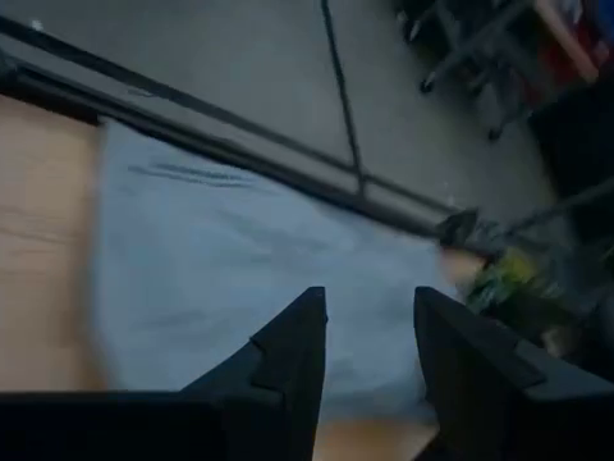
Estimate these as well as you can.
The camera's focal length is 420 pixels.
Estimate depth: the point at 205,387.
1. 0.06m
2. 0.17m
3. 0.08m
4. 0.12m
Answer: 1. 0.06m
Estimate depth: the point at 344,77.
1. 2.59m
2. 1.51m
Answer: 1. 2.59m
Estimate depth: the point at 530,240.
1. 3.35m
2. 2.07m
Answer: 1. 3.35m
Estimate depth: the point at 606,192.
1. 1.54m
2. 2.32m
Answer: 2. 2.32m
Estimate depth: the point at 96,282.
1. 0.28m
2. 0.13m
Answer: 1. 0.28m
Estimate depth: the point at 372,67.
1. 2.04m
2. 1.43m
3. 2.91m
4. 4.15m
Answer: 3. 2.91m
